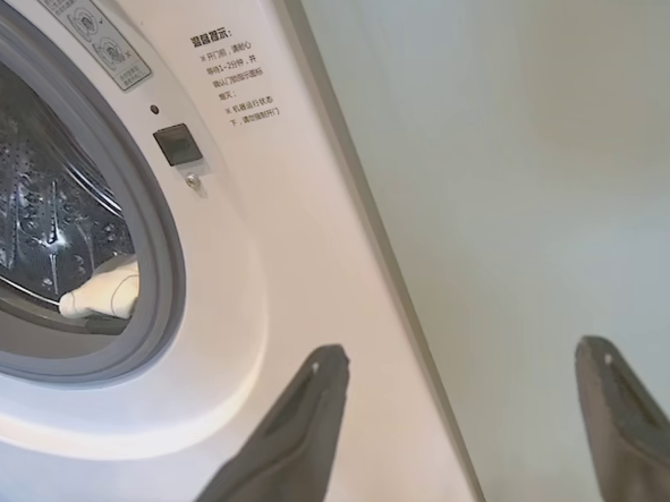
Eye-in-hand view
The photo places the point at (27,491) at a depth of 609 millimeters.
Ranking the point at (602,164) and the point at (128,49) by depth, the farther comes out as the point at (128,49).
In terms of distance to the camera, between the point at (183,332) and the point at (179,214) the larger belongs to the point at (183,332).
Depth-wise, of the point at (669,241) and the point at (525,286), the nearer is the point at (669,241).
